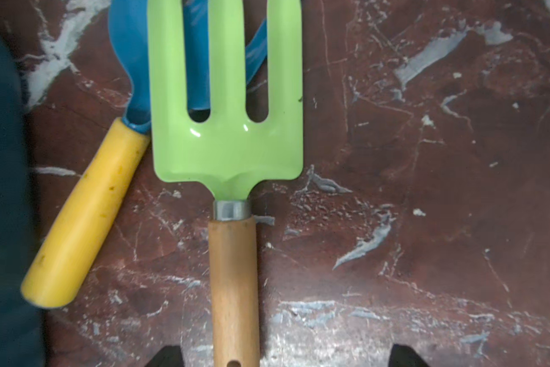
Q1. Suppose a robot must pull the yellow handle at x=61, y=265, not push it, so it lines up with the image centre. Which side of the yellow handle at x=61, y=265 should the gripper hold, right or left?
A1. right

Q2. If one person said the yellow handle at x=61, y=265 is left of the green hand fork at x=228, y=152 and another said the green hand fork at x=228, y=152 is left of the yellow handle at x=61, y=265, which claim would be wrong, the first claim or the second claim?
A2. the second claim

